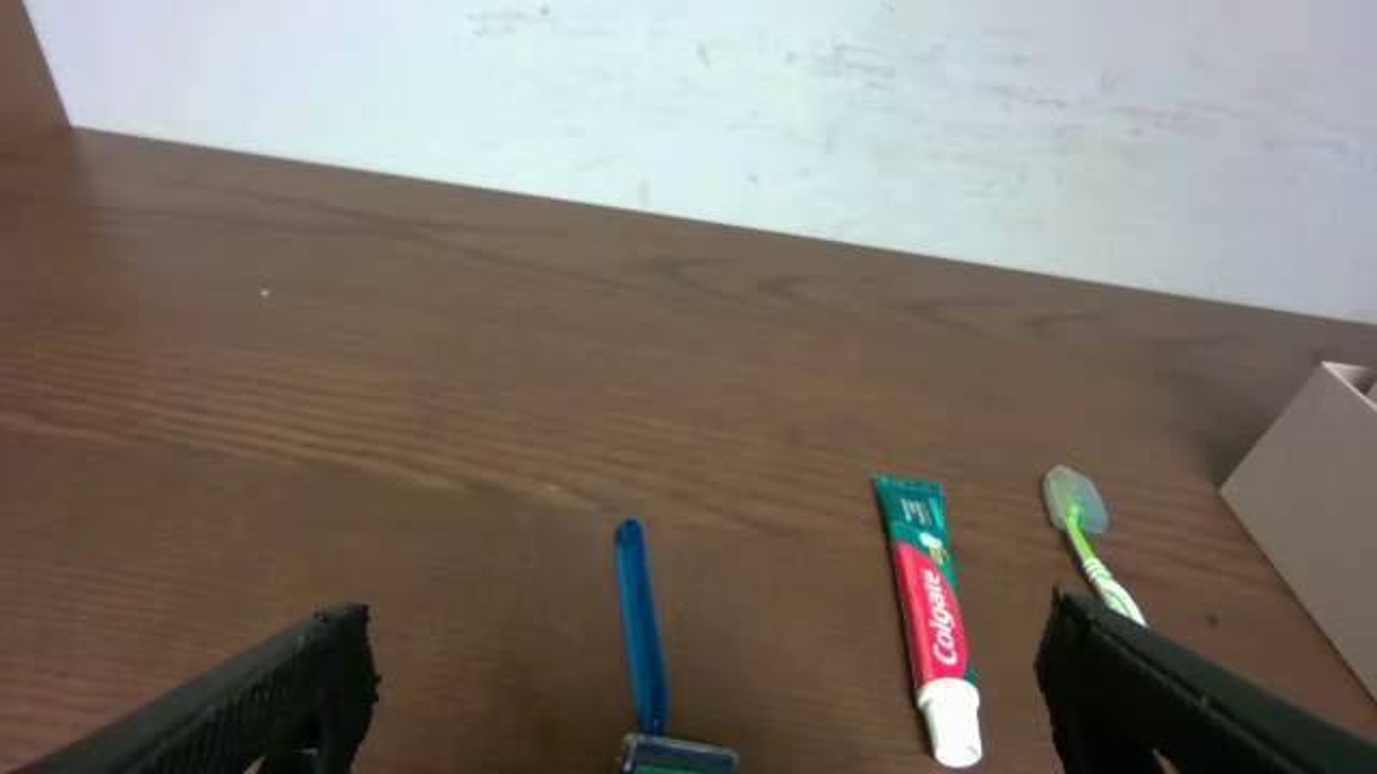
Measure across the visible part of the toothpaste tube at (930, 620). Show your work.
True size ~ 2.2 cm
Endpoints: (906, 625), (959, 615)
Apparent size = sqrt((959 - 906)**2 + (625 - 615)**2) = 54 px
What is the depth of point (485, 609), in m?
0.273
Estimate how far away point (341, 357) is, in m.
0.385
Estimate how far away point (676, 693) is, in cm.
25.5
